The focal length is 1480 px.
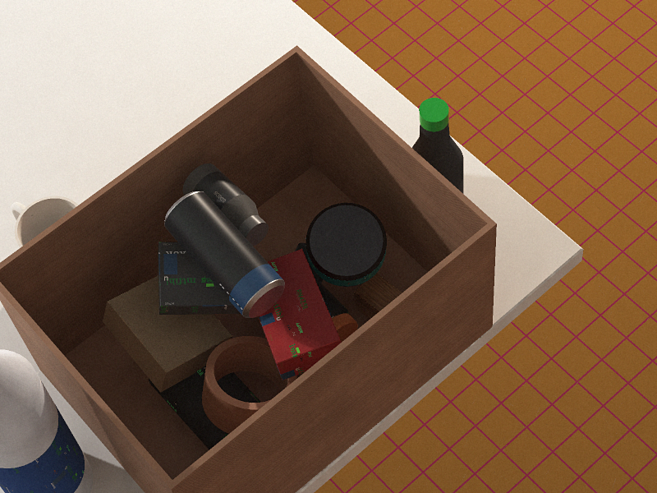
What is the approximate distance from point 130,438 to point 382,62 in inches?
56.03

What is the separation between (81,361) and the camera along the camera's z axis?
1627mm

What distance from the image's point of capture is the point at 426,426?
7.504 ft

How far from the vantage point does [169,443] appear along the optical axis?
61.82 inches

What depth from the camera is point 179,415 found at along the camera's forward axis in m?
1.542

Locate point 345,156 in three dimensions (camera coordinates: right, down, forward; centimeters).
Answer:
(1.9, -9.9, 162.7)

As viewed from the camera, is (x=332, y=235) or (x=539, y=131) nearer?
(x=332, y=235)

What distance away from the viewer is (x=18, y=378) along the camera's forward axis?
1.339m

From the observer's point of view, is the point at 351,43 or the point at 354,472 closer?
the point at 354,472

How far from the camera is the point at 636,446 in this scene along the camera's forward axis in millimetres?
2244

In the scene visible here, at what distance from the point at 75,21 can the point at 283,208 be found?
0.398 meters

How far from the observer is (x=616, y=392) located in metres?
2.291

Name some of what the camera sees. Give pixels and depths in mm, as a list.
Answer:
- box [162, 335]: 1502 mm
- bottle [228, 200]: 1497 mm

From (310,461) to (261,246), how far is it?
0.288 m

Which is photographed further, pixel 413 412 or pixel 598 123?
pixel 598 123

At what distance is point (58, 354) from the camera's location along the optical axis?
1.389 m

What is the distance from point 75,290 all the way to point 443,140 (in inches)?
16.44

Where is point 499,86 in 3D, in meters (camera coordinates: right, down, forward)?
(0.301, -0.281, 2.597)
